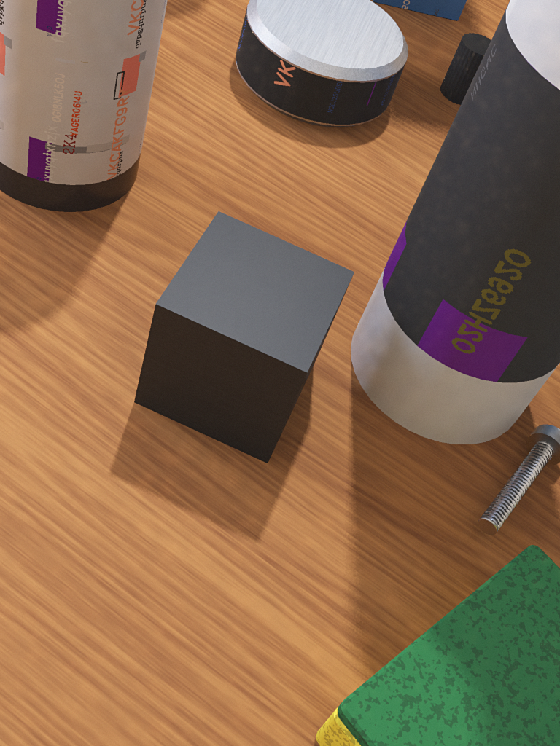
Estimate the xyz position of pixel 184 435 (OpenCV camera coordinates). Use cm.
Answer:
(-3.4, 2.2, 34.1)

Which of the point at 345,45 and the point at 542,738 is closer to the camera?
the point at 542,738

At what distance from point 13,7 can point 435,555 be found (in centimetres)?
24.2

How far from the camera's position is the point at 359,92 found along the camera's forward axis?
1.522ft

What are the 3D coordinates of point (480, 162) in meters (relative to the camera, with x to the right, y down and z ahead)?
(0.061, -0.064, 0.290)

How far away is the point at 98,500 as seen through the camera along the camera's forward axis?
0.316m

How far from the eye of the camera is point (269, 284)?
0.323 metres

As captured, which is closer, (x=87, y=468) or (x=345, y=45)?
(x=87, y=468)

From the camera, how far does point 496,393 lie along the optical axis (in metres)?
0.346

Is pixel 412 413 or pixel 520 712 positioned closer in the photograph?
pixel 520 712

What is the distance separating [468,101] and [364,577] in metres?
0.160

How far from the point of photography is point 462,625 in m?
0.288

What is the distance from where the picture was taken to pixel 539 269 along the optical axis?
298mm

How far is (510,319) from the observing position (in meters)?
0.315

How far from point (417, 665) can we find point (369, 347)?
0.132 meters

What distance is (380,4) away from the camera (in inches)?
22.62

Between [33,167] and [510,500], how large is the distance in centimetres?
22.5
